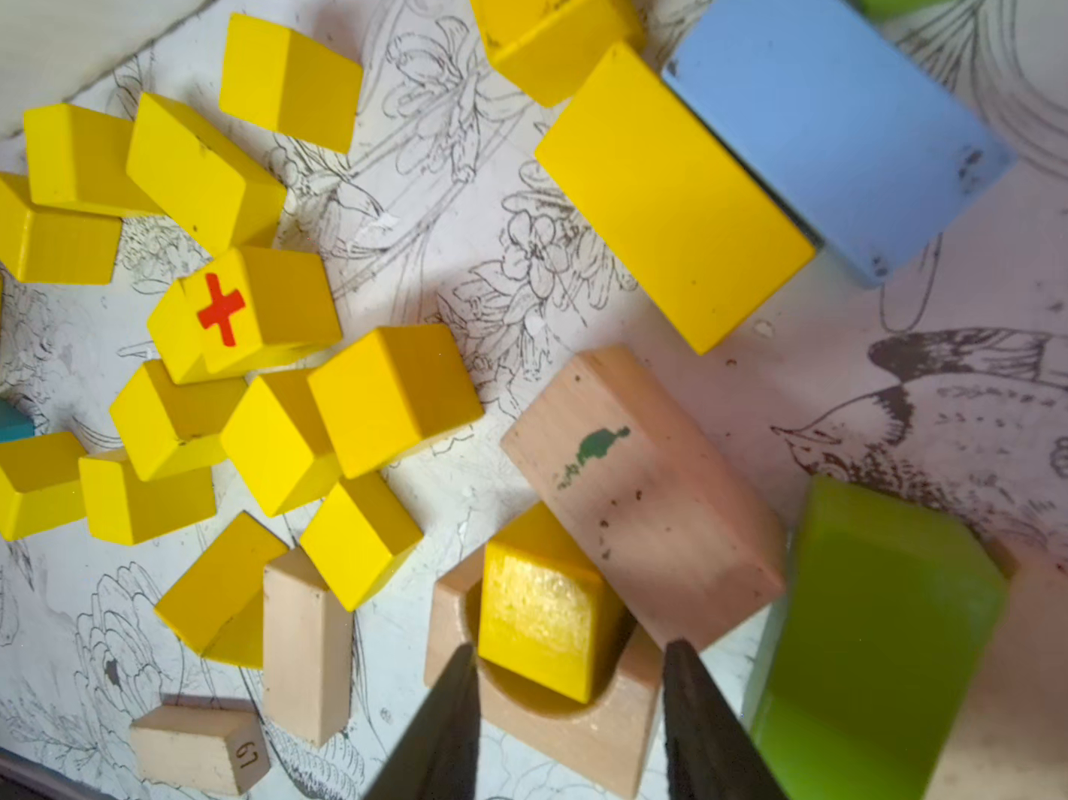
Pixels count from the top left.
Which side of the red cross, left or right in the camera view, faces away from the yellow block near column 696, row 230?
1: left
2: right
1
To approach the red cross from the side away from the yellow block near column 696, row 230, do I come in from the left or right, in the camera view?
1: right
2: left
2
